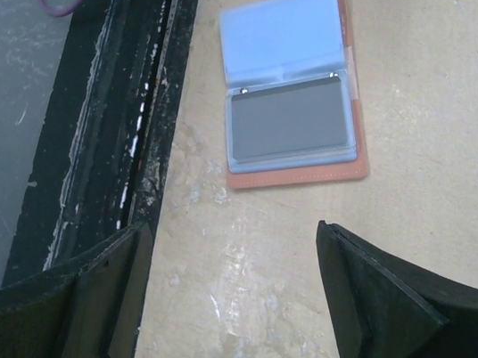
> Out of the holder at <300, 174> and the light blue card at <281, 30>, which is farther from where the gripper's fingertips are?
The light blue card.
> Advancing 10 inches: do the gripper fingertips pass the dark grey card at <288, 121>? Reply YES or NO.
YES.
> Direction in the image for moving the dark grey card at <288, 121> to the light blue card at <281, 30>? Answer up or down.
Up.
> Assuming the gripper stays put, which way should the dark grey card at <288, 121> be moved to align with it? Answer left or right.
Left.
